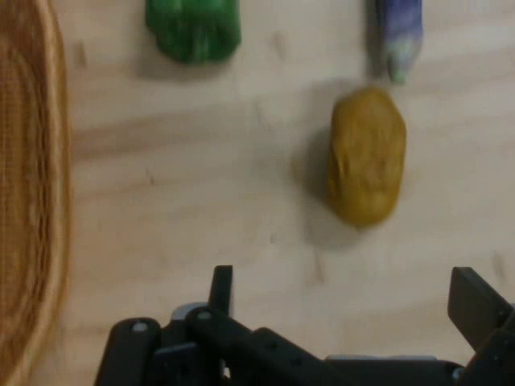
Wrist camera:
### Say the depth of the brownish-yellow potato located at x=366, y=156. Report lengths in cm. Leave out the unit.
30.7

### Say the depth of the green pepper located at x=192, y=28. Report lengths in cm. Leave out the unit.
34.0

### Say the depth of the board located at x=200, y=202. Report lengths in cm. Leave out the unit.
35.6

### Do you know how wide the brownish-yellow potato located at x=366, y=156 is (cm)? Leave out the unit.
4.7

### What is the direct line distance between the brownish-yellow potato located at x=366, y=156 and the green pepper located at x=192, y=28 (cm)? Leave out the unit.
15.0

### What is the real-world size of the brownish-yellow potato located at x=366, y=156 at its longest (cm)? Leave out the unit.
9.4

